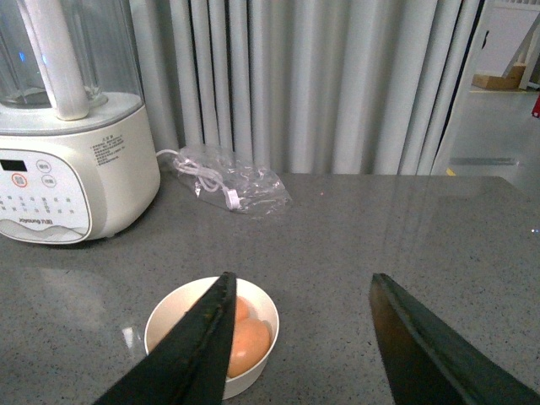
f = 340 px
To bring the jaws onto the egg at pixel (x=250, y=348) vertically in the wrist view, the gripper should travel 17.8 centimetres down.
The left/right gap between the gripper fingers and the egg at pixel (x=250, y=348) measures 2.6 centimetres to the left.
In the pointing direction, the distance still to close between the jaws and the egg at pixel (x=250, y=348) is 11.1 centimetres.
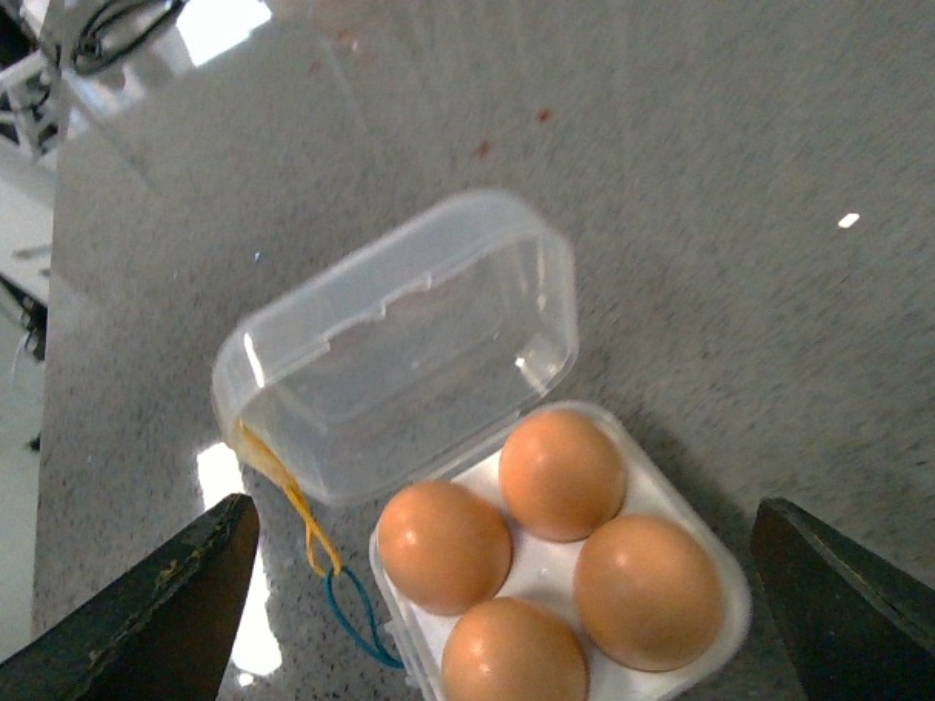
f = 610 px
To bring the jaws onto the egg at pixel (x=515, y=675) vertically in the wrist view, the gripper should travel 8.0 centimetres down.
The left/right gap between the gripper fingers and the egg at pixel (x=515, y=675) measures 1.1 centimetres to the right.
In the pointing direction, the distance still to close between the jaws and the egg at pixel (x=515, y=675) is 2.4 centimetres.
